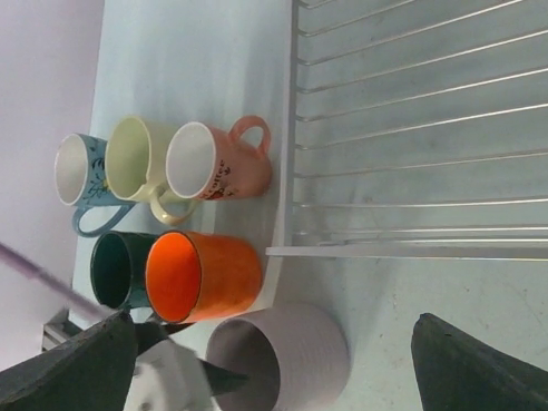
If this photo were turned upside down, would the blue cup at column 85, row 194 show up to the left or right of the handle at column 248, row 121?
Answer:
right
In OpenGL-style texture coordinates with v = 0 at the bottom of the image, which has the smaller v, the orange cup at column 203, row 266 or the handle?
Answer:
the orange cup
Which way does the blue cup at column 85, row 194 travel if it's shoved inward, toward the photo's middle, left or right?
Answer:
right
